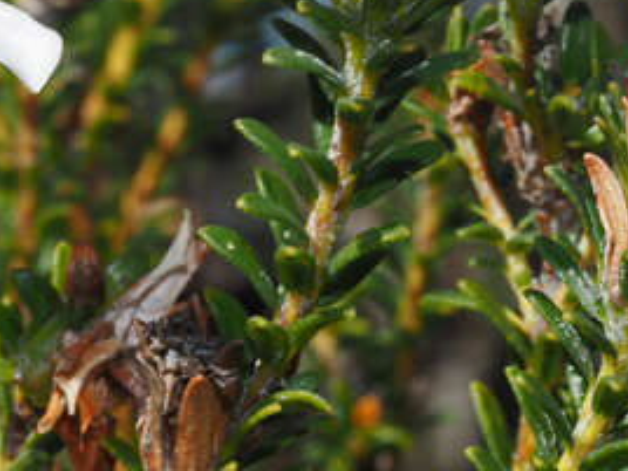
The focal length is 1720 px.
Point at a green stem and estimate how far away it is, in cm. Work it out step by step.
Pixel: (343, 179)
Edge pixels: (291, 324), (364, 43)
Span in the image = √((364 - 291)² + (324 - 43)²) = 290 px
True span ≈ 2.0 cm
Distance from the camera = focal length · true span / span in the image = 1720 · 2.0 / 290 = 11.9 cm
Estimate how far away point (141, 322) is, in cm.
11.7
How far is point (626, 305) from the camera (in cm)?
11.3
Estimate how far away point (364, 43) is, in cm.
11.4
